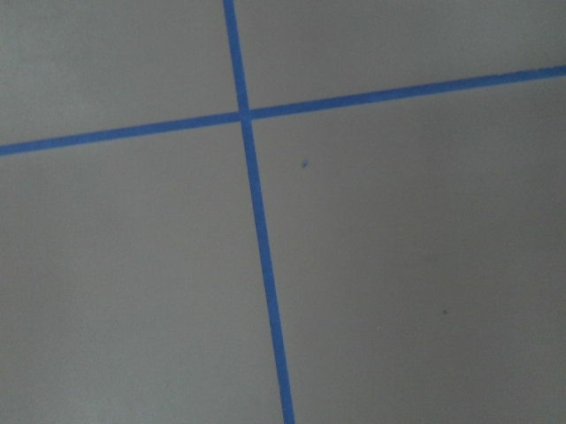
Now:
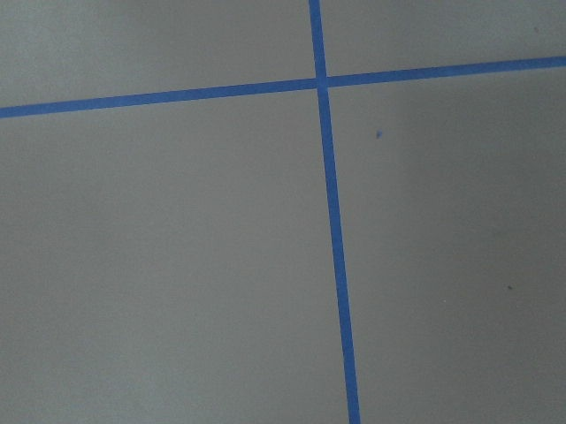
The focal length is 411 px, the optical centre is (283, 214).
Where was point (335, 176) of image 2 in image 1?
[262, 208]
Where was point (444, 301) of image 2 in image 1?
[375, 328]
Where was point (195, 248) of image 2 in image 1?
[127, 286]
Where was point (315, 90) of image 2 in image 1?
[239, 123]
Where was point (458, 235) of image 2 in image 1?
[387, 261]
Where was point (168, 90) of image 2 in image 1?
[94, 130]
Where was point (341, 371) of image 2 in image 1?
[276, 401]
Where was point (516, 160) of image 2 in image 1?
[444, 183]
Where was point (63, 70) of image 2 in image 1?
out of view
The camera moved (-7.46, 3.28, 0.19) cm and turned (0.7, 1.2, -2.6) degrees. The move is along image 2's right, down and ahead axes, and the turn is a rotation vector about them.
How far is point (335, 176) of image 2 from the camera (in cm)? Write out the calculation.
In image 1: (262, 208)
Lens distortion: small
Without the rotation = (262, 208) rotated by (-0.7, -1.2, 2.6) degrees = (254, 212)
Parallax in x = 254 − 335 = -81 px
Pixels from centre = 254 − 283 = -29 px
Depth = (focal length × move right − pixels from centre × move ahead) ÷ parallax = (411 × (-7.46) − (-29) × 0.19) ÷ (-81) = (-3066.06 − (-5.51)) ÷ (-81) = -3060.55 ÷ (-81) = 37.8 cm
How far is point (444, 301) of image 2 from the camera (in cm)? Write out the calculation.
In image 1: (375, 328)
Lens distortion: small
Without the rotation = (375, 328) rotated by (-0.7, -1.2, 2.6) degrees = (361, 337)
Parallax in x = 361 − 444 = -83 px
Pixels from centre = 361 − 283 = 78 px
Depth = (focal length × move right − pixels from centre × move ahead) ÷ parallax = (411 × (-7.46) − 78 × 0.19) ÷ (-83) = (-3066.06 − 14.82) ÷ (-83) = -3080.88 ÷ (-83) = 37.1 cm
